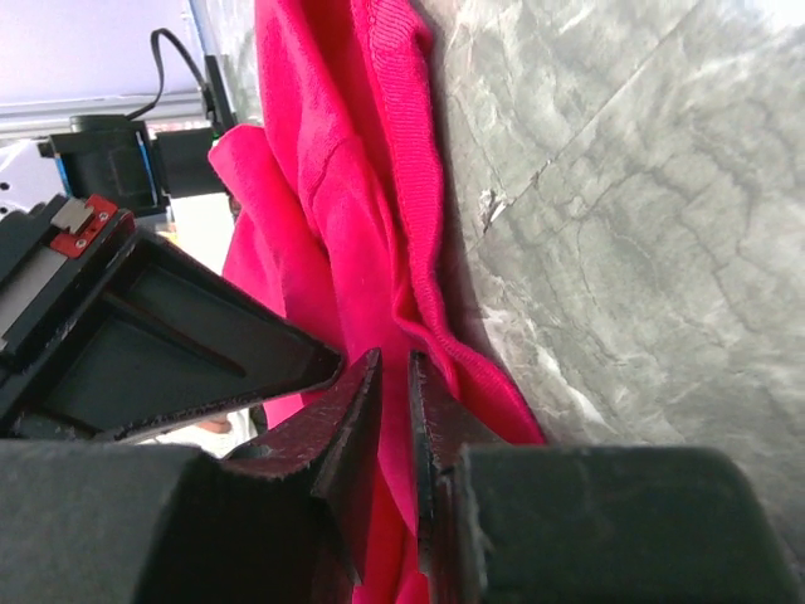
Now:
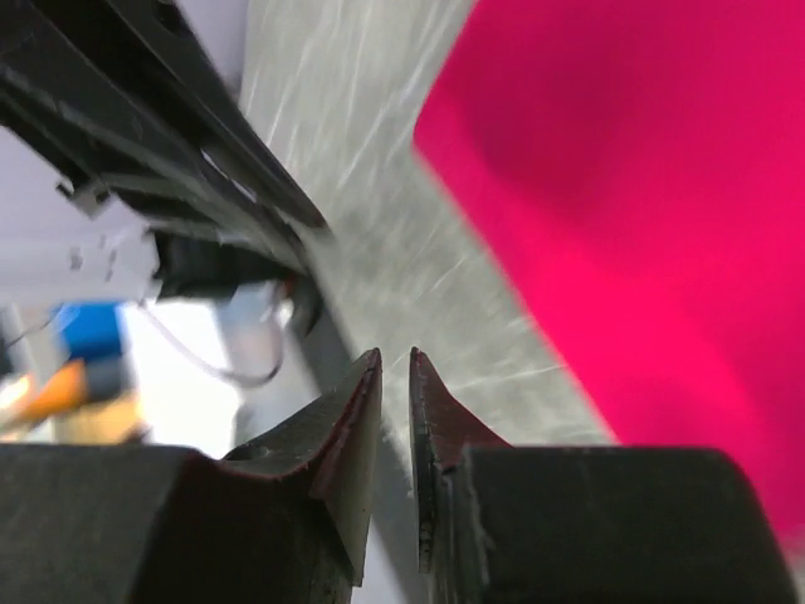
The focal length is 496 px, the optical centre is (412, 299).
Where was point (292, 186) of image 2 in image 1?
moved
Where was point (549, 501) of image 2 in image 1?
on the gripper
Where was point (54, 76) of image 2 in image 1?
out of view
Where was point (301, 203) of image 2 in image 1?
moved
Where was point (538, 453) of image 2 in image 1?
on the gripper
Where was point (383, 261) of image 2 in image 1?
hidden
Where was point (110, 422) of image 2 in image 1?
hidden
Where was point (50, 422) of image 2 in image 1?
hidden
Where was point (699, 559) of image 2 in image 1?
on the gripper
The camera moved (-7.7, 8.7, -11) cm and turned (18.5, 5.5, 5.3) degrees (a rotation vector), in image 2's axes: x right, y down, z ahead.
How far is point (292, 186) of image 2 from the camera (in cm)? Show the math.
Match in image 1: it moved, so can't triangulate
Depth by eye ~ 16.6 cm
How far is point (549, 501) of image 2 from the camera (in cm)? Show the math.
Match in image 1: it moves with the camera, so can't triangulate
Depth by eye ~ 3.1 cm
